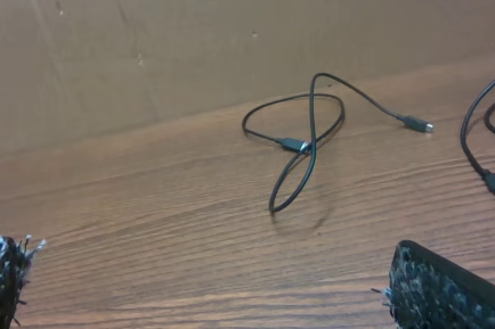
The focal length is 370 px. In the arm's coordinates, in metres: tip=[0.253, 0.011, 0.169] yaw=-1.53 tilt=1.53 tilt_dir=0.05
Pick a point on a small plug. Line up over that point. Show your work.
Small plug: at (414, 123)
Spot straight below the gripper: below the image
Gap right in the image ≈ 0.199 m
Gap up in the image ≈ 0.322 m
Image right, in the arm's axes = (cos(yaw), sin(yaw)) = (cos(-1.53), sin(-1.53)) = (0.041, -0.999)
Image up, in the arm's axes = (-sin(yaw), cos(yaw)) = (0.999, 0.041)
Move = gap right · image right + gap up · image up = 0.199 · (0.041, -0.999) + 0.322 · (0.999, 0.041) = (0.330, -0.186) m
New position = tip + move = (0.253, 0.011) + (0.330, -0.186) = (0.583, -0.175) m
Length of the move = √(0.330² + (-0.186)²) = 0.379 m
Lined up before moving (within 0.02 m)? 0.379 ≥ 0.02, so no
